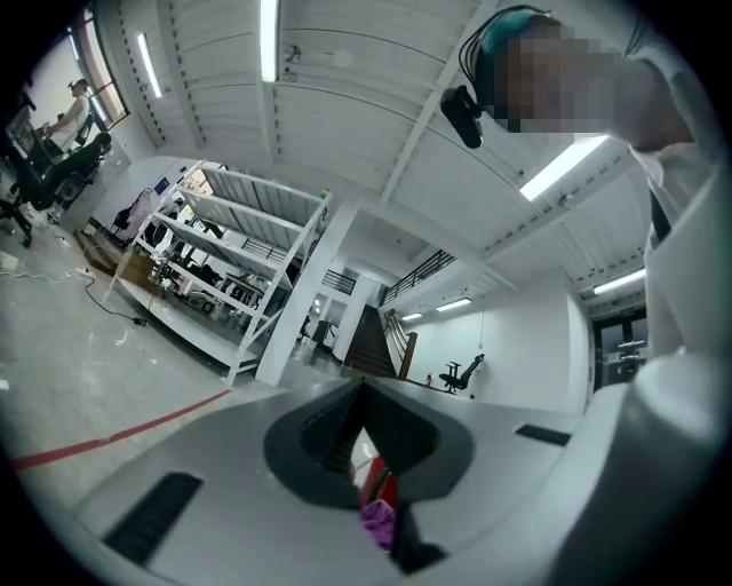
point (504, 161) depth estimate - 1.33 m.
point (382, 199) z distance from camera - 2.33 m.
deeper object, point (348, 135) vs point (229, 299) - Point (348, 135).
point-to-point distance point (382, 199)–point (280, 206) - 1.40 m.
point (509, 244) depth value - 2.15 m.
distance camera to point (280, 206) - 1.88 m.
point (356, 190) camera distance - 2.37 m.
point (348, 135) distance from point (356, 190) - 0.79 m.
